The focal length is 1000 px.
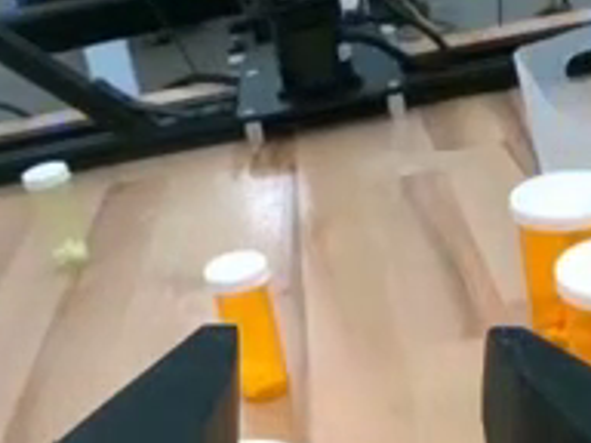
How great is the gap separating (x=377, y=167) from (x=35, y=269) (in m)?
0.226

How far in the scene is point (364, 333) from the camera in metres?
0.468

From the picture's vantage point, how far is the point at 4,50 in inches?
29.64

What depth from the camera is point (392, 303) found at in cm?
48.7

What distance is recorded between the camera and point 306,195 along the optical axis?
2.074 ft

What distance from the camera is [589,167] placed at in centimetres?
50.2

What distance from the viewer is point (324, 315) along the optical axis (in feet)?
1.608

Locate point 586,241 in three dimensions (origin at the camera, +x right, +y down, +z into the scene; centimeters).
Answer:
(11.4, 0.8, 39.3)

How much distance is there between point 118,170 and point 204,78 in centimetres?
15.7

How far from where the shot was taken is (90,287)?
570mm

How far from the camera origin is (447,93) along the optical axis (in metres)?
0.746

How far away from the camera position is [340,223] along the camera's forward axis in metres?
0.584

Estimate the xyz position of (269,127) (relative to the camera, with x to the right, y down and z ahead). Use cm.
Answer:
(-2.0, -7.0, 74.1)

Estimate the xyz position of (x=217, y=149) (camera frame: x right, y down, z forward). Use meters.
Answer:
(-0.059, -0.054, 0.743)
